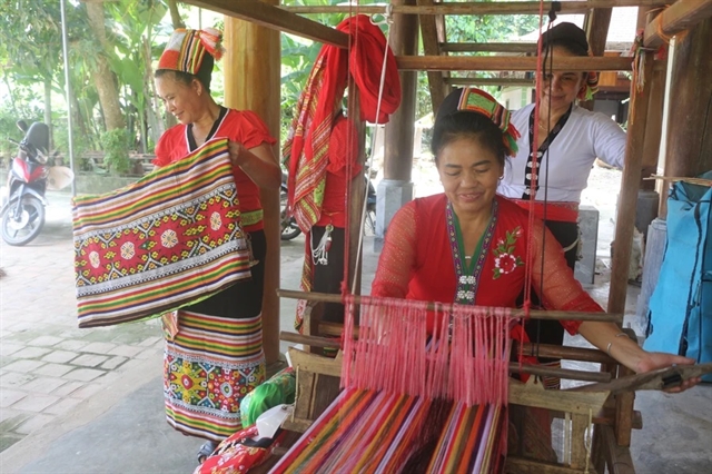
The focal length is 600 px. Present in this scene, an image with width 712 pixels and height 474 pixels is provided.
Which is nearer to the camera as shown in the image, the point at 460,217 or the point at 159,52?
the point at 460,217

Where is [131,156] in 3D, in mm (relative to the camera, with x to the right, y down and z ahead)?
(-4139, -1489, 11023)

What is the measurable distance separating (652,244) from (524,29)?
13168mm

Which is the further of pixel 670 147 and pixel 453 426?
pixel 670 147

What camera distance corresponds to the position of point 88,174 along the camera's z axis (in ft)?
36.6

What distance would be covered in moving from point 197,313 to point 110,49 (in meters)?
8.27

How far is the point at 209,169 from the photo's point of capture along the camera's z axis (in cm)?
212

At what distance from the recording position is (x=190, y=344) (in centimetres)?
244

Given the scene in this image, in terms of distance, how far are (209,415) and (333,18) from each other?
6787 mm

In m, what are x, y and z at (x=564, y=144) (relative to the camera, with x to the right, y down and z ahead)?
(0.80, -0.36, 2.29)

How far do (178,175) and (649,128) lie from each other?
4992 mm

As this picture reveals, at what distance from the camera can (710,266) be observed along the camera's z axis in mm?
3195

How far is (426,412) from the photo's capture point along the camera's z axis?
145cm

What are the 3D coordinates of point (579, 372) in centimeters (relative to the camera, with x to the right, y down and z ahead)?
(53, 32, 142)

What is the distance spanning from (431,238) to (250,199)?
84 cm

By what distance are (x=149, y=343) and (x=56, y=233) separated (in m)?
4.79

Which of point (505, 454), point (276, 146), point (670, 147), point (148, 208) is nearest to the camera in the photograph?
point (505, 454)

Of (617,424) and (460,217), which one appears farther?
(460,217)

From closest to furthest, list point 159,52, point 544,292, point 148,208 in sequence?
point 544,292, point 148,208, point 159,52

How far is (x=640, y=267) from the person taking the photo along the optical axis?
576cm

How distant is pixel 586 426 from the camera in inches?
52.4

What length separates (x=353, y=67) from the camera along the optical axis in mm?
2086

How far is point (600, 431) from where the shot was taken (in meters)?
1.71
